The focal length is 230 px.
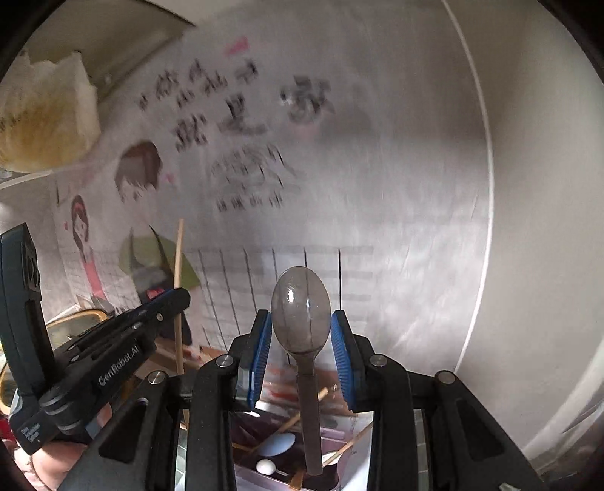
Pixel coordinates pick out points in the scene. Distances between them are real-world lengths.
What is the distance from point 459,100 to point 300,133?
19.0cm

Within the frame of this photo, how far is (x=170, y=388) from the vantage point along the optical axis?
6.4 cm

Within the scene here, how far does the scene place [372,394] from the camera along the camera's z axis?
0.066 metres

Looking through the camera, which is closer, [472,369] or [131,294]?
[472,369]

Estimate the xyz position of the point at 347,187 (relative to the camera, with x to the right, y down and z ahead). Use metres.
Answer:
(0.050, -0.074, 0.239)

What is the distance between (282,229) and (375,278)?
0.124 meters

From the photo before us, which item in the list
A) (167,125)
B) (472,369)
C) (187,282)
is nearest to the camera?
(472,369)

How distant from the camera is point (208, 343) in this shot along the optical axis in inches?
15.48

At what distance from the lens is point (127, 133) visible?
0.302 meters

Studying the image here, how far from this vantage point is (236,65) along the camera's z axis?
0.716 feet

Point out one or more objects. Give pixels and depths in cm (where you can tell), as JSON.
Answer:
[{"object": "metal spoon", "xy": [301, 314], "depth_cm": 11.6}, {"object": "container", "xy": [264, 476]}, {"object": "pale spoon", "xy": [278, 444], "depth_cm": 20.9}]

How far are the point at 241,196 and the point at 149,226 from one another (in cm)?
20.7

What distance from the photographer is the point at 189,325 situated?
394mm

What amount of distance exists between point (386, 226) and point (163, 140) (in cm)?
34.5

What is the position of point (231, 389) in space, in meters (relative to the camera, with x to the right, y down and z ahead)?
(-0.024, 0.046, 0.068)

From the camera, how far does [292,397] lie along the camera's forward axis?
36.1 centimetres

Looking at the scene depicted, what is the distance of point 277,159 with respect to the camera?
0.249 metres

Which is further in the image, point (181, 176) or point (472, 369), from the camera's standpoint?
point (181, 176)
